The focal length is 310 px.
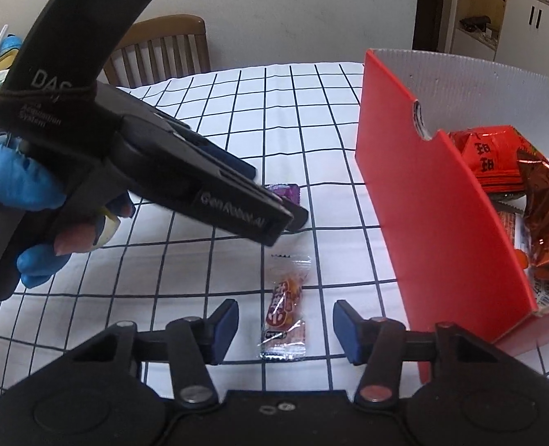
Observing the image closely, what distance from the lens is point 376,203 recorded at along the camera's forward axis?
22.0 cm

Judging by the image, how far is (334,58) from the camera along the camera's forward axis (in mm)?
990

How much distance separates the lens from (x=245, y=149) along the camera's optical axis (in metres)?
0.284

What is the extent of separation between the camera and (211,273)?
20.0 cm

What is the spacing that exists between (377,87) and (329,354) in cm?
17.0

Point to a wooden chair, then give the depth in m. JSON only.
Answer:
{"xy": [159, 50], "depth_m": 0.879}

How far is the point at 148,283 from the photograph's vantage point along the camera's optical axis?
0.652ft

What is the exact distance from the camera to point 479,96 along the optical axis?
20.5 centimetres

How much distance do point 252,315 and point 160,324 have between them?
0.198ft

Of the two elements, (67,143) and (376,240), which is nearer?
(67,143)

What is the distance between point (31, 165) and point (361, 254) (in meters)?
0.194

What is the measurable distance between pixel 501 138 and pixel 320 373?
198 mm

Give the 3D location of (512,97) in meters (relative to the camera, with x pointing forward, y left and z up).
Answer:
(0.202, -0.219, 0.120)

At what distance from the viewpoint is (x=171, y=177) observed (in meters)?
0.092

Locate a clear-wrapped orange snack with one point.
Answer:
[284,308]

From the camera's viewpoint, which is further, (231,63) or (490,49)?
(490,49)

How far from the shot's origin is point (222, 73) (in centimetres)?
41.3

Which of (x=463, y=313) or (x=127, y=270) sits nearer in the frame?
(x=463, y=313)

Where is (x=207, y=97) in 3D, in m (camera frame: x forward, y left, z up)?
(0.367, 0.088, 0.162)
